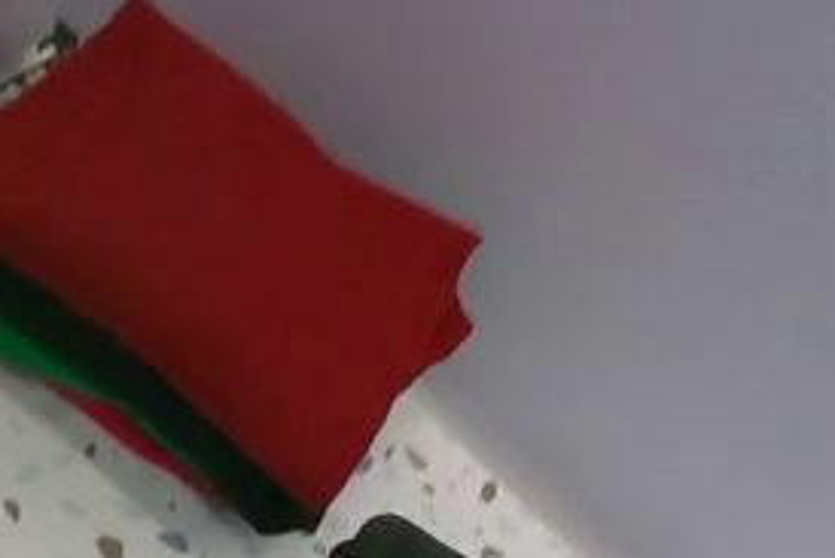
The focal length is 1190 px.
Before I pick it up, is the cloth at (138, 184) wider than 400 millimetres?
no
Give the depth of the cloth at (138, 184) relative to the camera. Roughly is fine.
616 millimetres
